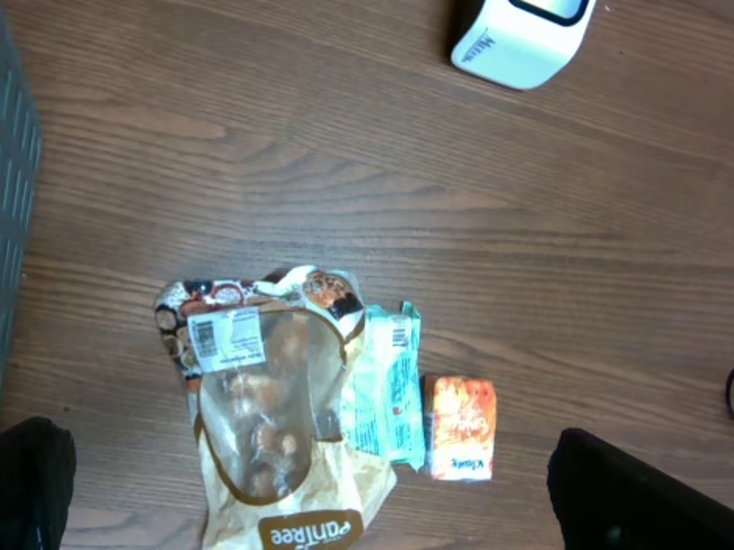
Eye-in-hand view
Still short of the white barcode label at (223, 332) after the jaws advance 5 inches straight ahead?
Yes
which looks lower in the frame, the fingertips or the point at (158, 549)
The point at (158, 549)
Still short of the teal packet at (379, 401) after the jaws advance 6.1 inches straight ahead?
Yes
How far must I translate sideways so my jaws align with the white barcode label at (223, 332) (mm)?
Left 57 millimeters
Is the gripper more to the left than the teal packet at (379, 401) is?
Yes
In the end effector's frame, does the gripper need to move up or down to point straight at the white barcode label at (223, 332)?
Down
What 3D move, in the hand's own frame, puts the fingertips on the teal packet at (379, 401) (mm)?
Right 52 millimeters, down 179 millimeters and forward 223 millimeters
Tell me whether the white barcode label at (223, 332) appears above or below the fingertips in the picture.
Above
